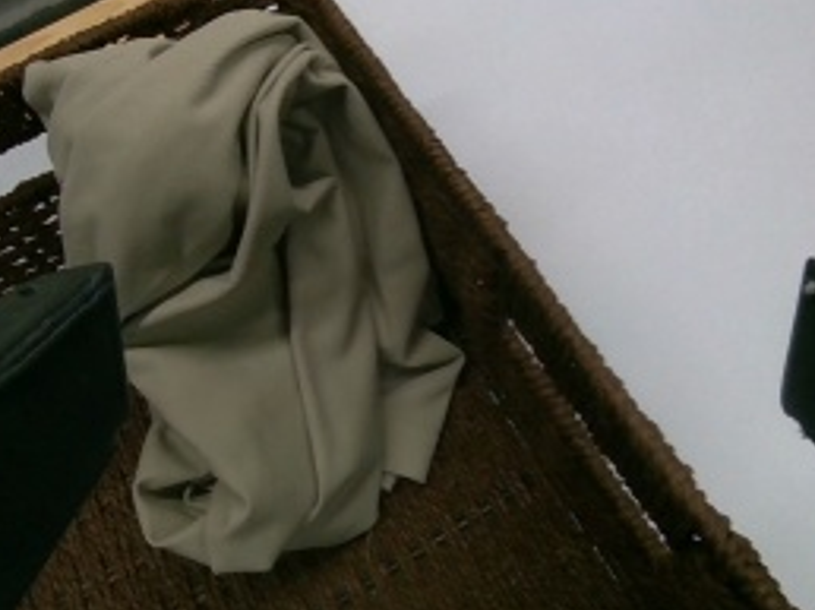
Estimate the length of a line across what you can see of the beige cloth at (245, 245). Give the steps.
True size: about 17.6 cm
Opposite edges: (187, 38), (330, 543)
Size in pixels = sqrt((330 - 187)^2 + (543 - 38)^2) = 525 px
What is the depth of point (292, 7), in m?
0.257
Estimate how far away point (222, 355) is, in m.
0.232
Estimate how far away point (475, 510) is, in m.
0.259
